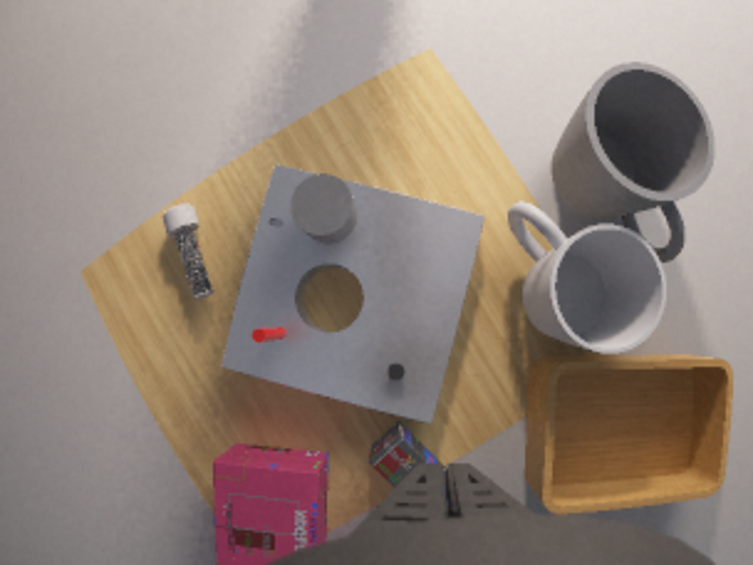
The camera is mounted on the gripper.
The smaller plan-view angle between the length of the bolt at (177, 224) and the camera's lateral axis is 69°.
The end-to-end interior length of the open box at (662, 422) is 0.131 m.
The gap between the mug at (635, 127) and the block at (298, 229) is 0.061 m.
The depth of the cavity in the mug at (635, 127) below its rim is 0.094 m.
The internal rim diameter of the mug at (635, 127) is 0.078 m.
